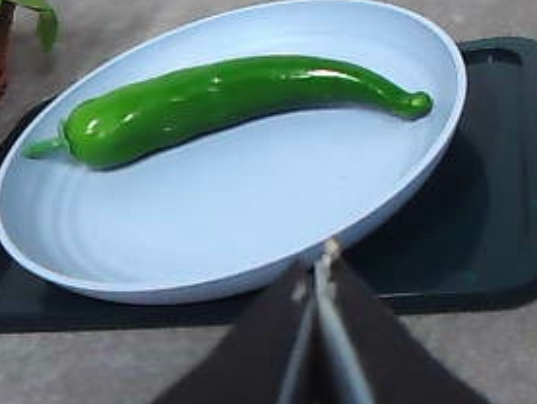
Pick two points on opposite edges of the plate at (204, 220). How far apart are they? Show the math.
True size ≈ 19.0 cm
Opposite edges: (10, 252), (457, 48)
Apparent size = √((457 - 10)² + (252 - 48)²) = 491 px
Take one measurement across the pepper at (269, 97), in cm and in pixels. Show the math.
True size ≈ 14.4 cm
Opposite edges: (60, 131), (385, 79)
Apparent size = √((385 - 60)² + (131 - 79)²) = 329 px
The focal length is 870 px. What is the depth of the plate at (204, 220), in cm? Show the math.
Depth = focal length × true size / apparent size = 870 × 19.0 / 491 = 33.7 cm
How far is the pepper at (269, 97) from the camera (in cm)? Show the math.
Depth = focal length × true size / apparent size = 870 × 14.4 / 329 = 38.1 cm
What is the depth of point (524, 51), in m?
0.396
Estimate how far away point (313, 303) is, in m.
0.111
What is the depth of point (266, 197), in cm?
35.4
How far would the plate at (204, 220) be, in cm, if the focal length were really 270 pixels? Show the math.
Depth = focal length × true size / apparent size = 270 × 19.0 / 491 = 10.4 cm
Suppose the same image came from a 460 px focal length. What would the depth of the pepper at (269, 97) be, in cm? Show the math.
Depth = focal length × true size / apparent size = 460 × 14.4 / 329 = 20.1 cm
